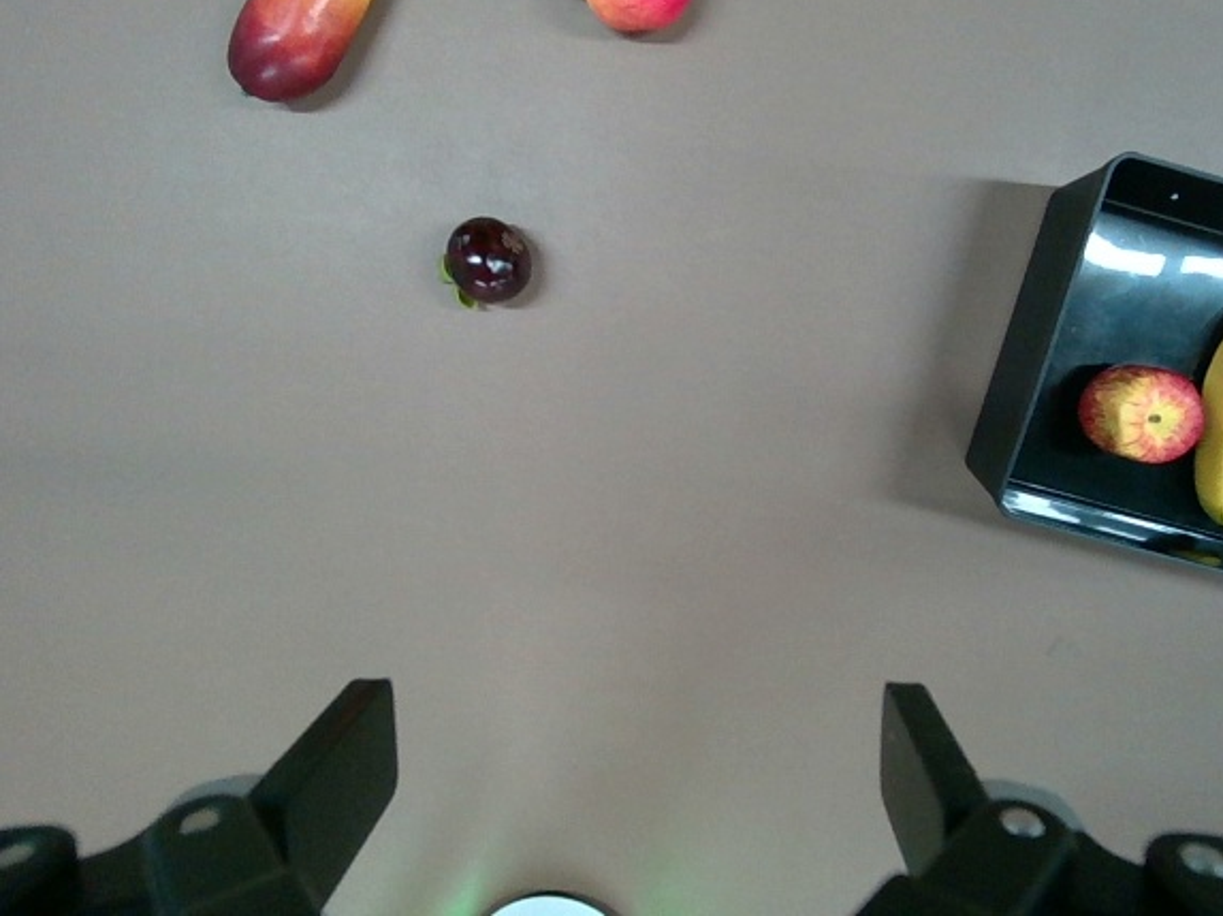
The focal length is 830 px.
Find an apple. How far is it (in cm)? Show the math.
Position in the image: (1140, 415)
Edge pixels: (1141, 366), (1141, 462)
Span in pixels = 462 - 366 = 96 px
Real span ≈ 6.7 cm
Distance = focal length * real span / span in pixels = 830 * 6.7 / 96 = 57.9 cm
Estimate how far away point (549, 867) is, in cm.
70.4
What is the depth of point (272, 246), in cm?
62.2
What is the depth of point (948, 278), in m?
0.619
